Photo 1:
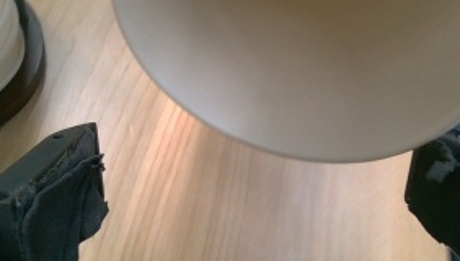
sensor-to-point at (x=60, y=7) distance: 209 millimeters
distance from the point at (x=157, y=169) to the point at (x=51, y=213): 113 millimeters
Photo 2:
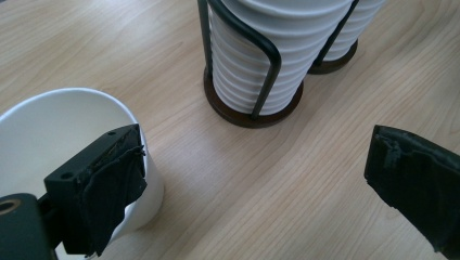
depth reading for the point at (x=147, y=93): 251 millimeters
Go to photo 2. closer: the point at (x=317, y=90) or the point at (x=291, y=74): the point at (x=291, y=74)
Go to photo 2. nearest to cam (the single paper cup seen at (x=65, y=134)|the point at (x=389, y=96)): the single paper cup seen at (x=65, y=134)
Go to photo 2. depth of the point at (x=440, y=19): 319 millimeters
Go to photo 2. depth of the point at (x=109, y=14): 288 millimeters
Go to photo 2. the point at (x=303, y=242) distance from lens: 207 millimeters
